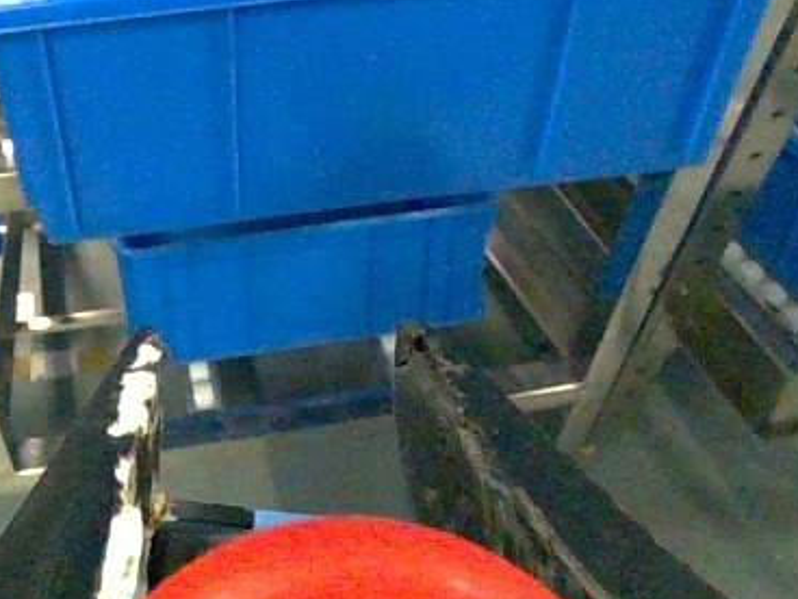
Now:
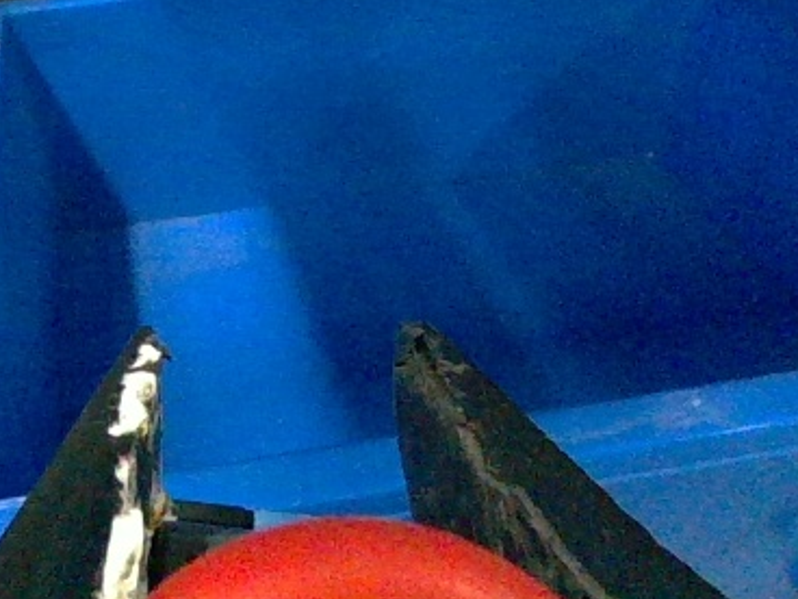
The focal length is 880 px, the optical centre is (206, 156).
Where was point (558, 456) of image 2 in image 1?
on the gripper
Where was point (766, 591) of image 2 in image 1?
[494, 148]
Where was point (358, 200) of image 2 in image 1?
hidden
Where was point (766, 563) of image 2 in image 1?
[487, 118]
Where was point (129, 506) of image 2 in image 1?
on the gripper
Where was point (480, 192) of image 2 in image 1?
out of view
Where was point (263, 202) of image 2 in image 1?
hidden
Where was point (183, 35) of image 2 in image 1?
out of view
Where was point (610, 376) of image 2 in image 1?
hidden
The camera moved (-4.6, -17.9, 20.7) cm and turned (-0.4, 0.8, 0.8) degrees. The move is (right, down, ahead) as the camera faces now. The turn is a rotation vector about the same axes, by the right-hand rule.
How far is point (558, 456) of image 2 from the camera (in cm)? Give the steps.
Match in image 1: it moves with the camera, so can't triangulate
Depth by eye ≈ 7.5 cm
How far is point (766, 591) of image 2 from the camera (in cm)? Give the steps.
Match in image 1: (494, 148)
Lens distortion: small
Without the rotation = (494, 148) rotated by (0.4, -0.8, -0.8) degrees = (480, 138)
Disparity in y = 138 − 591 = -453 px
Pixels from centre = 138 − 156 = -18 px
Depth = (focal length × move down − pixels from centre × move ahead) ÷ disparity = (880 × (-17.9) − (-18) × 20.7) ÷ (-453) = (-15752 − (-372.6)) ÷ (-453) = -15379.4 ÷ (-453) = 34.0 cm
